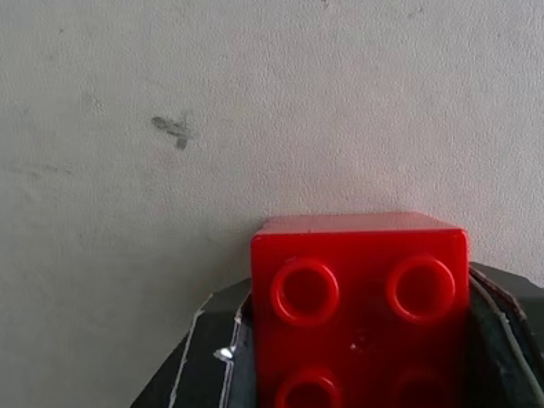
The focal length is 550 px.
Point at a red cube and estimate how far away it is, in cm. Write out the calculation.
Pixel: (362, 295)
Endpoints: (255, 330), (465, 324)
Size in the image = √((465 - 255)² + (330 - 324)²) = 210 px
Physical size ≈ 3.0 cm
Distance from the camera = focal length · physical size / size in the image = 550 · 3.0 / 210 = 7.9 cm
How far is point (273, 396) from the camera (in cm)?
8.0
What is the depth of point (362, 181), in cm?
10.2
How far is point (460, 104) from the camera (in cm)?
10.2
